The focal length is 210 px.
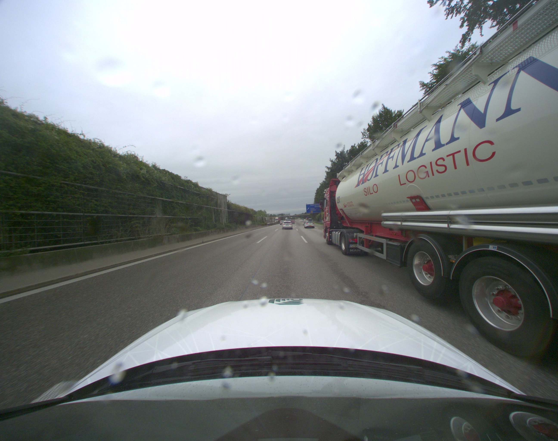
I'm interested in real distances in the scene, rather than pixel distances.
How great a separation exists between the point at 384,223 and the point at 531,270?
4315 millimetres

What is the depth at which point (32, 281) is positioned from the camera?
5110mm

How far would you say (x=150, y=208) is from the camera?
401 inches

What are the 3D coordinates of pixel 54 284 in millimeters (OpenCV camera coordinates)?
(-5708, 1620, 5212)

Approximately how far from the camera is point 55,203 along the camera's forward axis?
6.52m

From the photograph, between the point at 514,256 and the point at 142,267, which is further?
the point at 142,267

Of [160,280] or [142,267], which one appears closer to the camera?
[160,280]

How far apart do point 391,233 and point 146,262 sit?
8.44 meters

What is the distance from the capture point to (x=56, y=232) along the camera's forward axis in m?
6.47

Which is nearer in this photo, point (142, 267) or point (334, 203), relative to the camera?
point (142, 267)

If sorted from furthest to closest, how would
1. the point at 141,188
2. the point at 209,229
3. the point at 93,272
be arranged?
the point at 209,229 > the point at 141,188 > the point at 93,272

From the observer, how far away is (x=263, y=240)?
633 inches

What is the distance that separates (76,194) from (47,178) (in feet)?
3.73

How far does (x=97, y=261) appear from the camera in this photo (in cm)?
699

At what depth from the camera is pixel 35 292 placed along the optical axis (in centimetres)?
465

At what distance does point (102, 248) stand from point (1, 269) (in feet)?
8.47

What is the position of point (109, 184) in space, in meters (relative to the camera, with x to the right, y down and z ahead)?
(-7.01, -1.40, 8.45)

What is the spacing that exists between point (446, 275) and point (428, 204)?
1.35 meters

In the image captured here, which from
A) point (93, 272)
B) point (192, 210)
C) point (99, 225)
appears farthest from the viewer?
point (192, 210)

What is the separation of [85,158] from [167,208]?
5553 millimetres

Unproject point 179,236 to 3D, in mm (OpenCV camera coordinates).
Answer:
(-6192, 1018, 12469)

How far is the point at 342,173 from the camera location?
9192 mm

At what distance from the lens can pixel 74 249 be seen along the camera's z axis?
6.35 m
